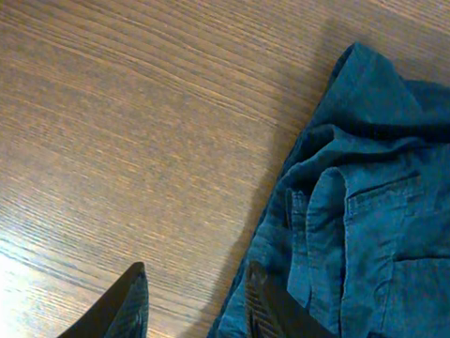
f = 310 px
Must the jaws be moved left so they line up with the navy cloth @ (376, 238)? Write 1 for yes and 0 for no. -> 0
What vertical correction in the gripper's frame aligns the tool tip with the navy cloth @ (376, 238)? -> 0.067 m down
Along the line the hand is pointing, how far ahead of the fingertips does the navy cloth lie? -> 0.103 m
